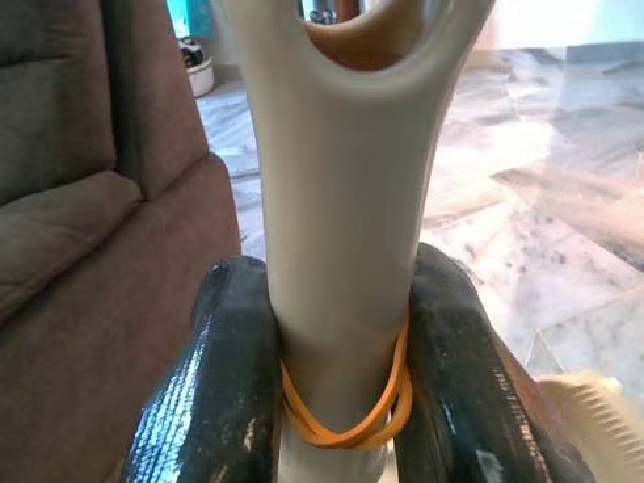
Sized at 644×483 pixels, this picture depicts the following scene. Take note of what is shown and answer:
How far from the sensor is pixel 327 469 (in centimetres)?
8.9

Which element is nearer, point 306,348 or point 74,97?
point 306,348

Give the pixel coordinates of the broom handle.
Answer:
(346,198)

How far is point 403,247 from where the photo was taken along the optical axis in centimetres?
6.9

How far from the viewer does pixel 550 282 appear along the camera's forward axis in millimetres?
1277

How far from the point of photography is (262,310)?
0.073m

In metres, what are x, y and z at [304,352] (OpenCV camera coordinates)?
(-0.002, 0.015, 0.074)

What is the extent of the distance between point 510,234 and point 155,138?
3.212ft

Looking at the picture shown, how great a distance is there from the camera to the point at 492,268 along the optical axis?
4.441 feet

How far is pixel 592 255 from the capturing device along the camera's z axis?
4.396ft

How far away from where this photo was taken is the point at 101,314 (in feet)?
2.616

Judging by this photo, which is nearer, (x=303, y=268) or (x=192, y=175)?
(x=303, y=268)

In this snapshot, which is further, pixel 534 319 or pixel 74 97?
pixel 534 319

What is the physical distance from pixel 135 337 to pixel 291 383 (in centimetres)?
85.5

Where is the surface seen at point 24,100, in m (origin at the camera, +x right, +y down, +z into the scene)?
(-0.444, -0.210, 0.778)

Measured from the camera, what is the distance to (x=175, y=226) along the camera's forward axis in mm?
916

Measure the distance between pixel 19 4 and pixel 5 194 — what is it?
280mm

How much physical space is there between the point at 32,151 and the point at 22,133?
2.9 cm
